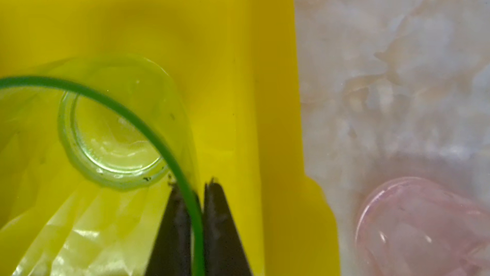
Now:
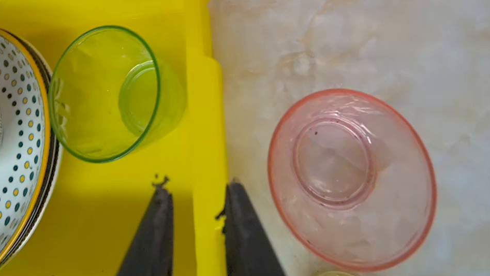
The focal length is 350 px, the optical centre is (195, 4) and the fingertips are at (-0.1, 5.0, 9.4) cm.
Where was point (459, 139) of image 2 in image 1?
out of view
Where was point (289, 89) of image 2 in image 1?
[358, 133]
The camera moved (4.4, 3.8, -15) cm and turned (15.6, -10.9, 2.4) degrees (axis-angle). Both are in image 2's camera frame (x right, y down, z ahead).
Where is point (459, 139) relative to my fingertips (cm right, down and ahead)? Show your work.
Same point in image 1: out of view, so can't triangulate
Depth by eye ≈ 25.3 cm
Right of the camera ≈ 19.2 cm
Down from the camera ≈ 9.1 cm
Offset = (right, down, depth) - fingertips = (19.2, 9.1, 25.3) - (-0.1, 5.0, 9.4) = (19.3, 4.1, 15.9) cm
Between the fingers? no
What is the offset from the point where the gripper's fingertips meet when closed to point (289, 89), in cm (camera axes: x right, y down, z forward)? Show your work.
Same point in image 1: (358, 133)
Lens distortion: small
Corrected for the turn = (358, 133) rotated by (-15.6, 10.9, -2.4) degrees = (496, 274)
Shift in x = 496 - 289 = 207 px
Pixels from centre = 496 - 195 = 301 px
Depth = (focal length · move right - pixels from centre · move ahead) / shift = (350 · 4.4 - 301 · (-15)) / 207 = (1540 - (-4515)) / 207 = 6055 / 207 = 29.3 cm
Right of the camera ≈ 7.9 cm
Down from the camera ≈ 6.7 cm
Offset = (right, down, depth) - fingertips = (7.9, 6.7, 29.3) - (-0.1, 5.0, 9.4) = (8.0, 1.7, 19.9) cm
Between the fingers? no
